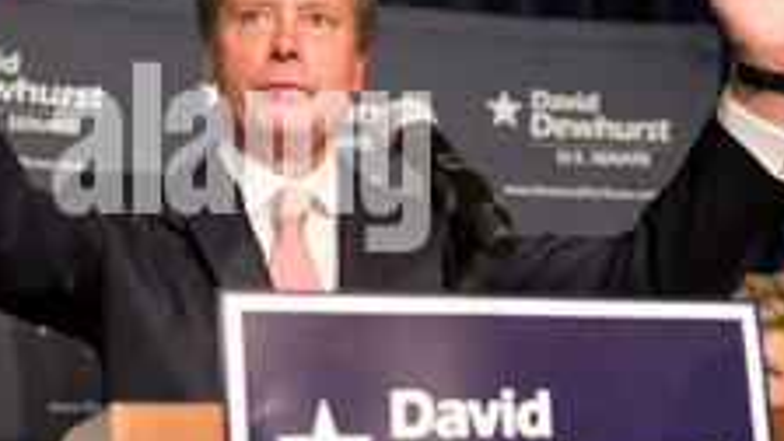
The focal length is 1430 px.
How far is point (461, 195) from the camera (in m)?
1.450
